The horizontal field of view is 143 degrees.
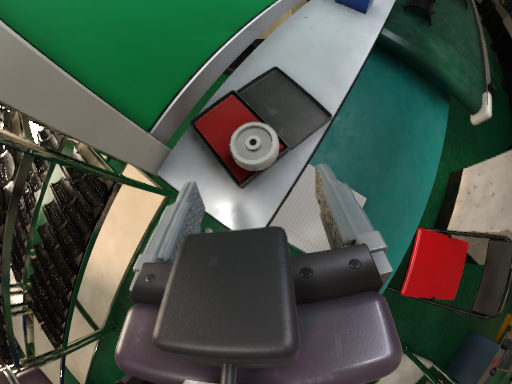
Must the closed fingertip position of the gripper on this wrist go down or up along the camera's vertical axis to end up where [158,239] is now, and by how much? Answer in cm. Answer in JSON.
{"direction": "down", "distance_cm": 3.0}

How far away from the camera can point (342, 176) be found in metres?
0.53

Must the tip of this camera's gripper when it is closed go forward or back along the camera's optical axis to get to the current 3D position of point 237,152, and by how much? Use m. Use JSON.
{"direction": "forward", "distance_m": 0.050}

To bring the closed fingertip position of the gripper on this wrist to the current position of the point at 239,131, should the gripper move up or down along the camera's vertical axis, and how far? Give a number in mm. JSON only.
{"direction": "up", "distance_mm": 60}

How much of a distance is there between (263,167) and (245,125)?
0.05 meters

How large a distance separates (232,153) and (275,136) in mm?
47

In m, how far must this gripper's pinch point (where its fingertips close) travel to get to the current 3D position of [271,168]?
0.08

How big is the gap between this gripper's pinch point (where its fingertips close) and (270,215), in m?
0.07

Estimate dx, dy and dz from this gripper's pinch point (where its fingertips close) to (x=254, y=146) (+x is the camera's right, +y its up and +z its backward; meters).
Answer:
(-0.002, 0.043, -0.045)

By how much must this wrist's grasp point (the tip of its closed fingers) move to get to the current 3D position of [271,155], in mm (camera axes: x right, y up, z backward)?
(15, 33, -41)

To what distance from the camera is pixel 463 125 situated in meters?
1.18

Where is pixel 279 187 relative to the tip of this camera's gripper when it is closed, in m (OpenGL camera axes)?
(0.026, 0.002, -0.071)

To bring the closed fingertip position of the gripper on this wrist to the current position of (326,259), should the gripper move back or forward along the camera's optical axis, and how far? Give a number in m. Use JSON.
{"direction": "back", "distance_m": 0.091}

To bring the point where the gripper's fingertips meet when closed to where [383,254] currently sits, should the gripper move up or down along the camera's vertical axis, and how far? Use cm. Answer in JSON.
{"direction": "down", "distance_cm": 3.0}

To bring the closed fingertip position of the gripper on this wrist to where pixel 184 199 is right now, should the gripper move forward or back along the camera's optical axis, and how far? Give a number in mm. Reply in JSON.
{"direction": "back", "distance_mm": 23}

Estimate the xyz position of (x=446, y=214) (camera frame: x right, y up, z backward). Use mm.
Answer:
(1369, -162, -1015)

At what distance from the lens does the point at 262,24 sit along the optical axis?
0.25 meters

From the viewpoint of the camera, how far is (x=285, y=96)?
9.59 inches

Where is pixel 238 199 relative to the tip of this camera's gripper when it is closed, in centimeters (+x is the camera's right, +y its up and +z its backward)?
(-2.0, -1.2, -7.4)

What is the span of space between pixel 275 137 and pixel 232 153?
0.05 m
